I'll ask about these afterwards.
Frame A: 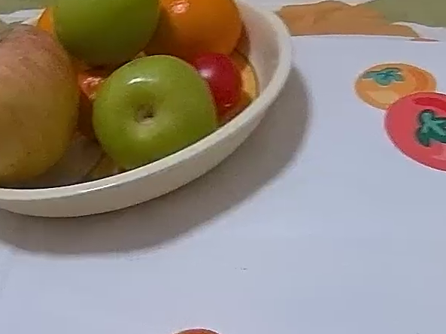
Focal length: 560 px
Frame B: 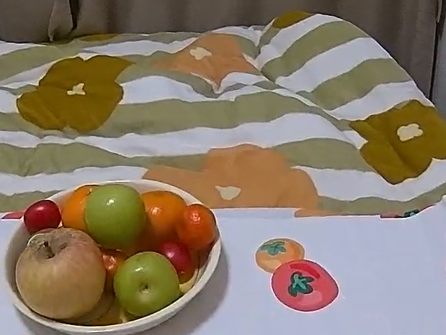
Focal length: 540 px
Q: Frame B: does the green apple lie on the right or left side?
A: Left
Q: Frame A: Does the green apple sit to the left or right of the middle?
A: Left
